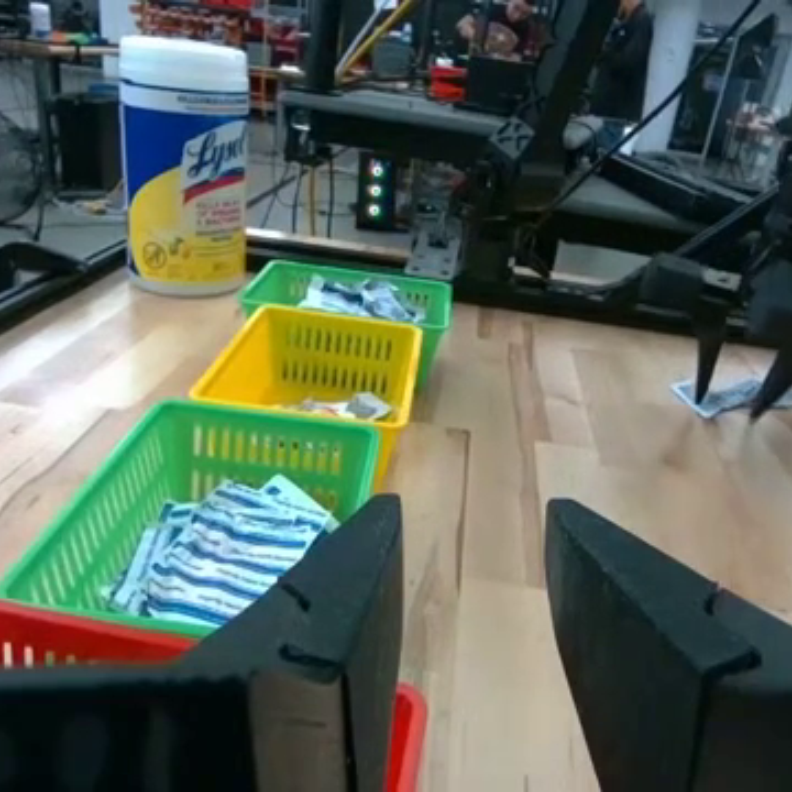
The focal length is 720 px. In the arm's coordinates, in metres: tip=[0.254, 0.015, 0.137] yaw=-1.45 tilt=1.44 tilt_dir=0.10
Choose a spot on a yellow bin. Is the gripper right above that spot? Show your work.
Yellow bin: at (304, 353)
Where the gripper would land: below the image
Offset right in the image ~ -0.074 m
Offset up in the image ~ 0.386 m
Image right, in the arm's axes = (cos(yaw), sin(yaw)) = (cos(-1.45), sin(-1.45)) = (0.121, -0.993)
Image up, in the arm's axes = (-sin(yaw), cos(yaw)) = (0.993, 0.121)
Move = offset right * image right + offset up * image up = -0.074 * (0.121, -0.993) + 0.386 * (0.993, 0.121) = (0.374, 0.120) m
Goal = tip + move = (0.254, 0.015) + (0.374, 0.120) = (0.628, 0.135) m
Distance to move = sqrt(0.374**2 + 0.120**2) = 0.393 m
Lined up (within 0.02 m)? 0.393 >= 0.02, so no
